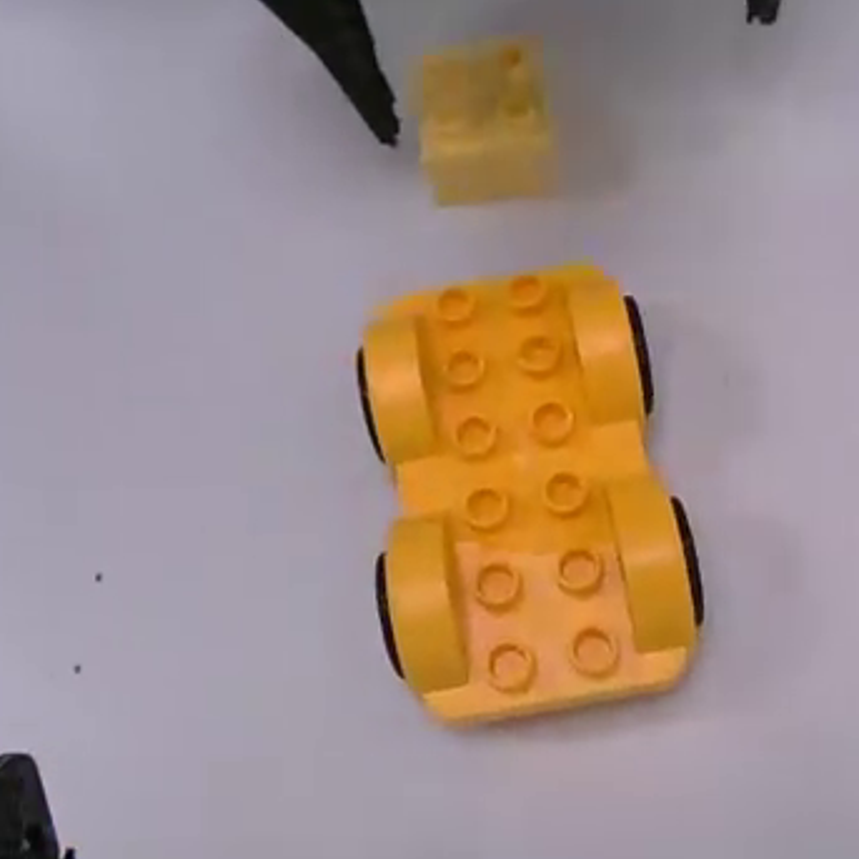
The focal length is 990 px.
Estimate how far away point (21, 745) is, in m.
0.209
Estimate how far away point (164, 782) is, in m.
0.203
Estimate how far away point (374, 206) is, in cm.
25.8
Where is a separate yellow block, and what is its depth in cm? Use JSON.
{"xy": [487, 136], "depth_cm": 23.7}
